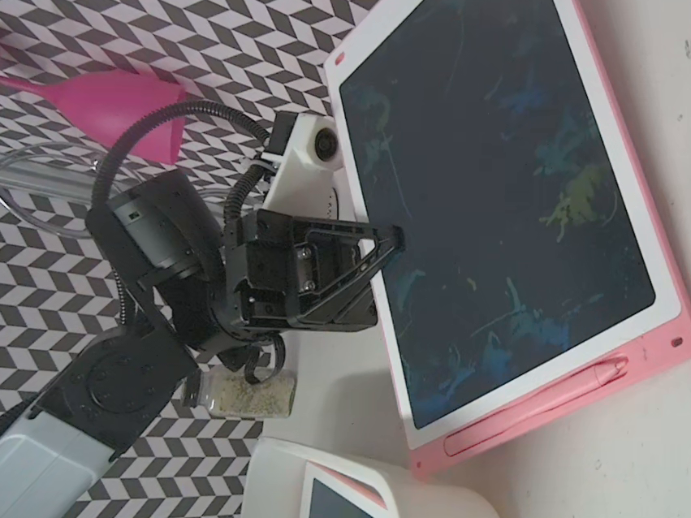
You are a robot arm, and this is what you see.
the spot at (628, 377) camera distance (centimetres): 20.0
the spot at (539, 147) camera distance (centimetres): 25.2
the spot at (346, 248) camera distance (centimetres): 36.5
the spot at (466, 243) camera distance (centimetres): 29.2
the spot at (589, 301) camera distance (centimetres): 22.0
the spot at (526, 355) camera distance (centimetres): 25.0
